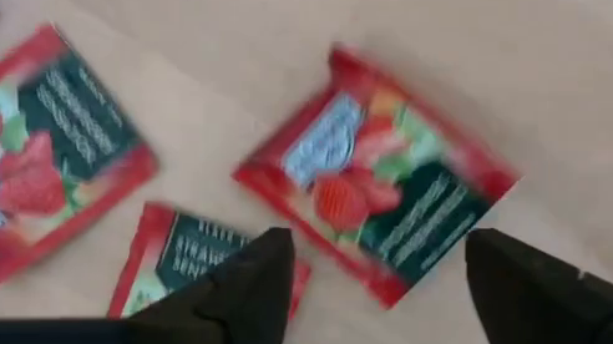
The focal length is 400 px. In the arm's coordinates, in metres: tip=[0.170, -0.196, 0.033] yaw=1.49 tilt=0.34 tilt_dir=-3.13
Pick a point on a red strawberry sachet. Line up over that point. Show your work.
Red strawberry sachet: pixel (375, 206)
Going straight down, the gripper lands at: (372, 211)
Gap right in the image: about 0.002 m
Gap up in the image: about 0.002 m
Image right, in the arm's axes = (cos(yaw), sin(yaw)) = (cos(1.49), sin(1.49)) = (0.081, 0.997)
Image up, in the arm's axes = (-sin(yaw), cos(yaw)) = (-0.997, 0.081)
Move = gap right * image right + gap up * image up = 0.002 * (0.081, 0.997) + 0.002 * (-0.997, 0.081) = (-0.002, 0.002) m
Goal = tip + move = (0.170, -0.196) + (-0.002, 0.002) = (0.168, -0.194) m
Distance to move = sqrt((-0.002)^2 + 0.002^2) = 0.003 m
Already lined up (within 0.02 m)? 0.003 < 0.02, so yes
